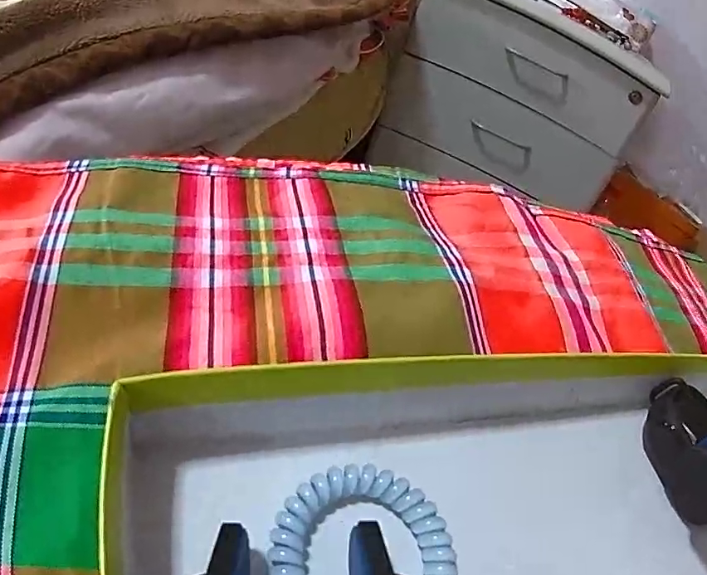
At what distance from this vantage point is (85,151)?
0.32m

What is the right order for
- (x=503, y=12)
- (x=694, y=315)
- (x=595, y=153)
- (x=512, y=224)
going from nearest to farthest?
(x=512, y=224) → (x=694, y=315) → (x=503, y=12) → (x=595, y=153)

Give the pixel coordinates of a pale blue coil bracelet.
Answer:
(425, 513)

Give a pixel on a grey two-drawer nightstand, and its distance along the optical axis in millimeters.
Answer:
[520, 85], 727 millimeters

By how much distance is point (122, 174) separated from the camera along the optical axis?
0.21 m

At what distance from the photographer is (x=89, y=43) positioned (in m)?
0.33

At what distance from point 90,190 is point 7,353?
3.39 inches

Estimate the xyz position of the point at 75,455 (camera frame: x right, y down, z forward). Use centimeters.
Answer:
(-7.8, 4.4, 12.2)

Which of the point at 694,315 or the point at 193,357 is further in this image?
the point at 694,315

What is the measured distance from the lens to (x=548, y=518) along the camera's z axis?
0.15 m

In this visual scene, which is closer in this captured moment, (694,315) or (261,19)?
(694,315)

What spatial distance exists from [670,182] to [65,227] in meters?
1.21

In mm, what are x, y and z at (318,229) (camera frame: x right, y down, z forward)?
(-14, -24, 211)

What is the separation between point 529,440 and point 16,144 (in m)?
0.34

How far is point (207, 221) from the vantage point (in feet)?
0.66

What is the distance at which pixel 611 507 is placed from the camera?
16.1 cm

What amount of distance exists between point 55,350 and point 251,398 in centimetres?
7.0

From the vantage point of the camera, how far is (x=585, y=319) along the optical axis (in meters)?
0.23

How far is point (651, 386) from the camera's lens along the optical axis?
19.5 centimetres
